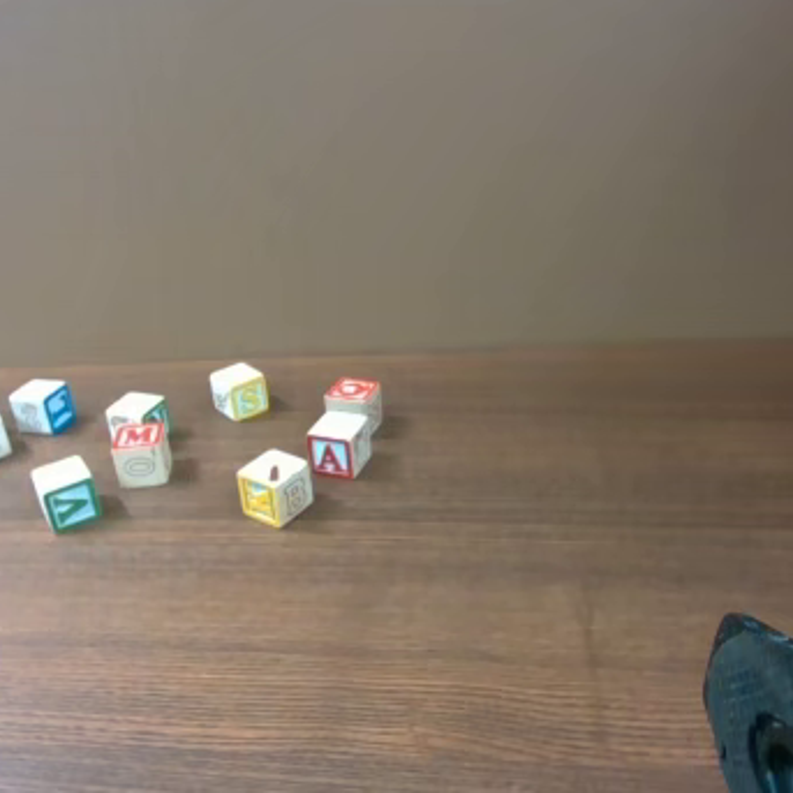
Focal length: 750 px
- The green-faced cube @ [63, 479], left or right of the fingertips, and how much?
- Maybe 0.166 m left.
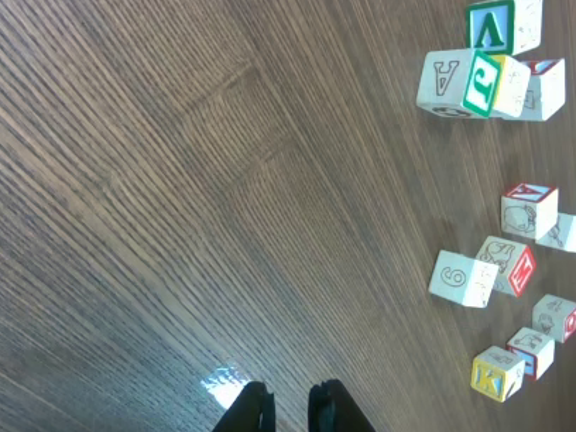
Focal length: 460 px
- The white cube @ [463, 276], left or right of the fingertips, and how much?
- Maybe 0.107 m right.
